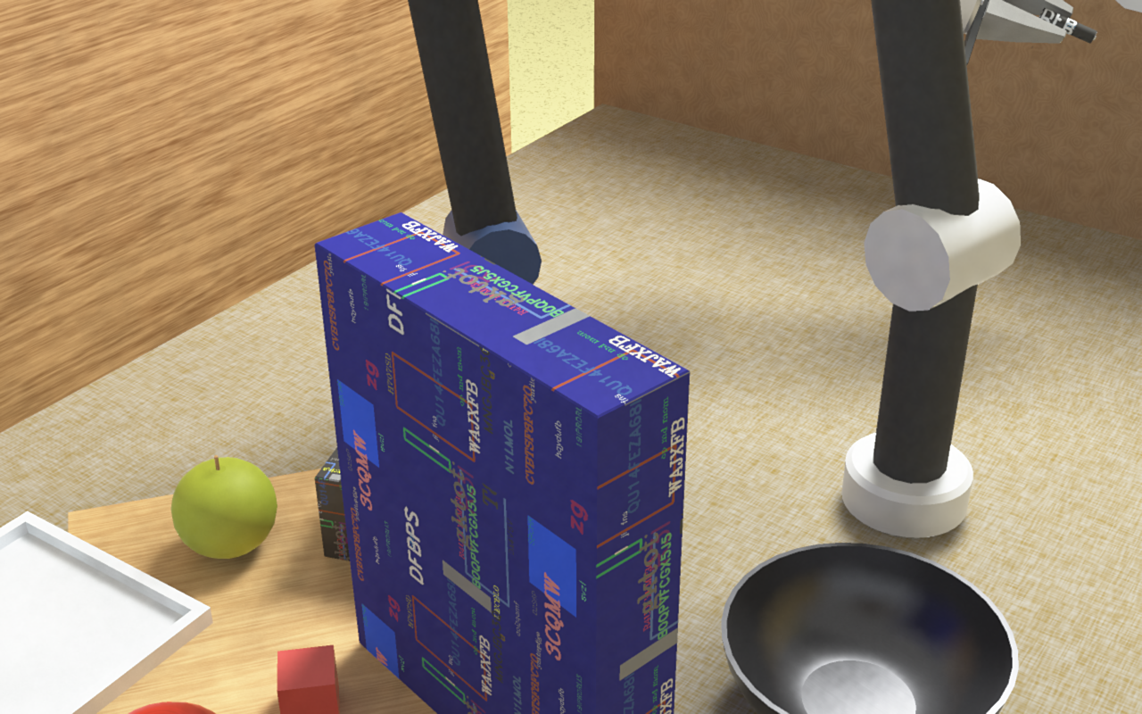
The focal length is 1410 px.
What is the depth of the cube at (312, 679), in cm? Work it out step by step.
Actual size ≈ 3.3 cm
Edges: (277, 681), (338, 679)
Apparent size = √((338 − 277)² + (681 − 679)²) = 61 px
Depth = focal length × actual size ÷ apparent size = 1410 × 3.3 ÷ 61 = 76.3 cm
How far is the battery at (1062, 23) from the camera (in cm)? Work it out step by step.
Actual size ≈ 4.5 cm
Edges: (1040, 13), (1095, 38)
Apparent size = √((1095 − 1040)² + (38 − 13)²) = 60 px
Depth = focal length × actual size ÷ apparent size = 1410 × 4.5 ÷ 60 = 105.8 cm
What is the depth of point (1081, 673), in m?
0.824
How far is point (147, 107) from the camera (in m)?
1.249
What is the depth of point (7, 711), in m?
0.797
